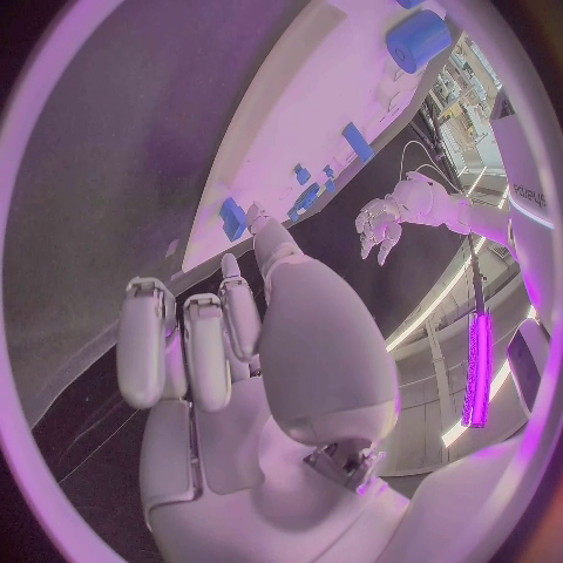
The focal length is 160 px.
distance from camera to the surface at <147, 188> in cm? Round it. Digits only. 6
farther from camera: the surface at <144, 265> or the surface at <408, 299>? surface at <408, 299>
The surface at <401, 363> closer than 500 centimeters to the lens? Yes
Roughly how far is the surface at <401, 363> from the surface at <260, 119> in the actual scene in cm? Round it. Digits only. 341
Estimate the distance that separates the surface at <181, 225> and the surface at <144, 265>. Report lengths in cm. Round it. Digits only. 4
